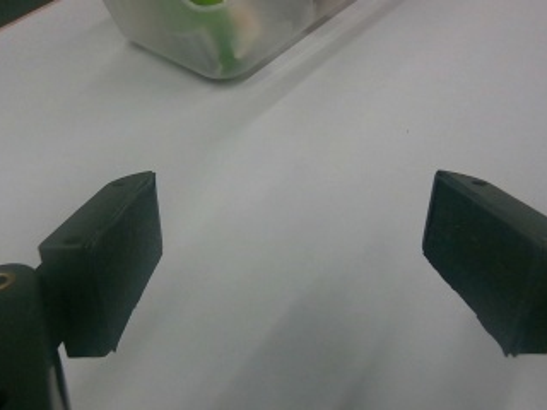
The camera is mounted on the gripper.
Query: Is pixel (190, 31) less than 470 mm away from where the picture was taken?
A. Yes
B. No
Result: A
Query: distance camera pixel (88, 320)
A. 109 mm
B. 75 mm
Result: B
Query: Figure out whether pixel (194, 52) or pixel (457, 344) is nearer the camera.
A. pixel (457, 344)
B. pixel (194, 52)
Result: A
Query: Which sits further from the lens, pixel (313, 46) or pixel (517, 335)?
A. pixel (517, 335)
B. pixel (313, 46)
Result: B
